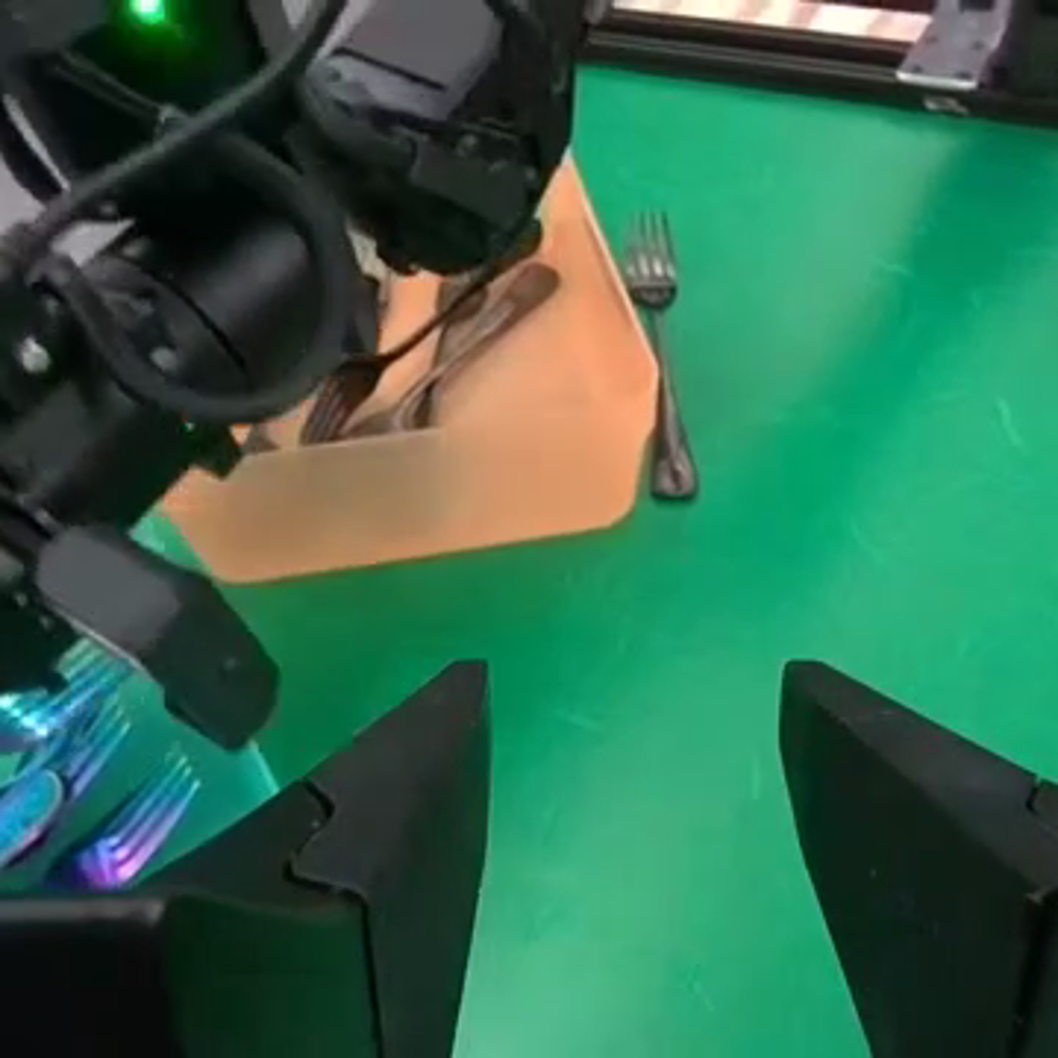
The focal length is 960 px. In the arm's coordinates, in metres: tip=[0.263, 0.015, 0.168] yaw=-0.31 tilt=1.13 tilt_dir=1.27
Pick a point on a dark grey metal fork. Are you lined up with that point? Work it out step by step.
Dark grey metal fork: pixel (648, 265)
Spot straight below the gripper: below the picture
Offset right in the picture ≈ 0.037 m
Offset up in the picture ≈ 0.382 m
Picture right, in the arm's axes = (cos(yaw), sin(yaw)) = (cos(-0.31), sin(-0.31)) = (0.952, -0.305)
Picture up, in the arm's axes = (-sin(yaw), cos(yaw)) = (0.305, 0.952)
Move = offset right * picture right + offset up * picture up = 0.037 * (0.952, -0.305) + 0.382 * (0.305, 0.952) = (0.152, 0.352) m
New position = tip + move = (0.263, 0.015) + (0.152, 0.352) = (0.415, 0.367) m
Distance to move = sqrt(0.152^2 + 0.352^2) = 0.383 m
Lined up (within 0.02 m)? 0.383 >= 0.02, so no
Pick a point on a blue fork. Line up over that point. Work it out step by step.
Blue fork: pixel (151, 821)
Spot straight below the gripper: below the picture
Offset right in the picture ≈ -0.133 m
Offset up in the picture ≈ 0.075 m
Picture right, in the arm's axes = (cos(yaw), sin(yaw)) = (cos(-0.31), sin(-0.31)) = (0.952, -0.305)
Picture up, in the arm's axes = (-sin(yaw), cos(yaw)) = (0.305, 0.952)
Move = offset right * picture right + offset up * picture up = -0.133 * (0.952, -0.305) + 0.075 * (0.305, 0.952) = (-0.104, 0.112) m
New position = tip + move = (0.263, 0.015) + (-0.104, 0.112) = (0.159, 0.127) m
Distance to move = sqrt((-0.104)^2 + 0.112^2) = 0.153 m
Lined up before moving (within 0.02 m)? 0.153 >= 0.02, so no
